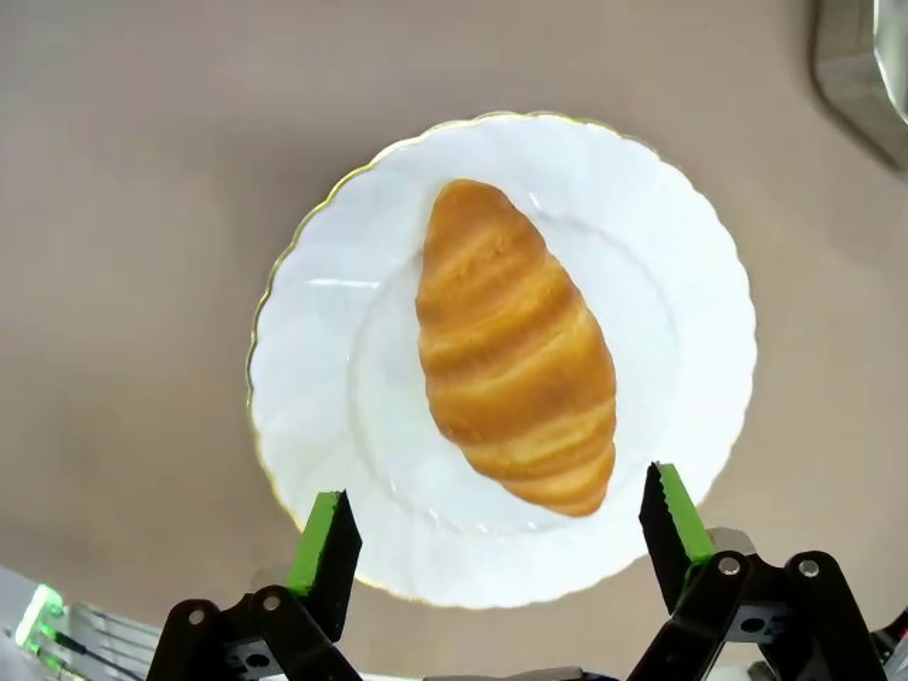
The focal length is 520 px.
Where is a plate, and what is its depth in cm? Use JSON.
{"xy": [305, 355], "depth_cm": 19.0}
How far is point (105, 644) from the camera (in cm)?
38.1
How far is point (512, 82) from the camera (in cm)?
18.2
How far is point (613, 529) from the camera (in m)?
0.24
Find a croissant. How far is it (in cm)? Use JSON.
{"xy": [514, 361], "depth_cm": 16.8}
